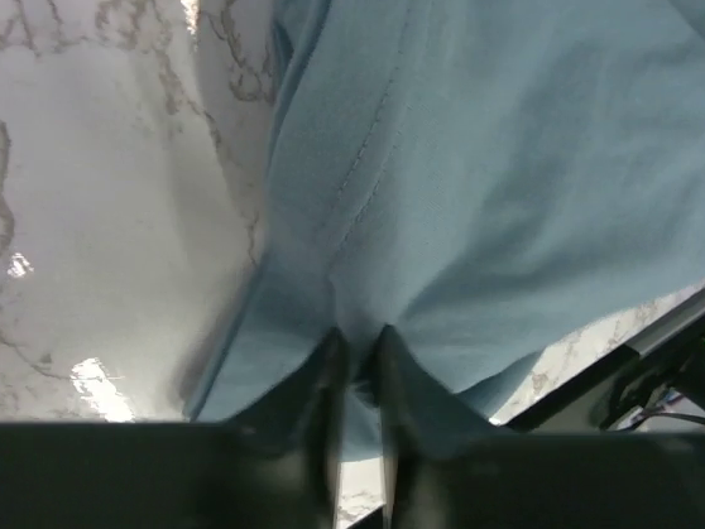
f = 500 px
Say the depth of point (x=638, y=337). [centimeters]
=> 37 centimetres
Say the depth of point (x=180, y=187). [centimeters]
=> 13 centimetres
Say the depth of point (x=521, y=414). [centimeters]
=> 33 centimetres
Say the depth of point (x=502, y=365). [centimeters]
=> 23 centimetres
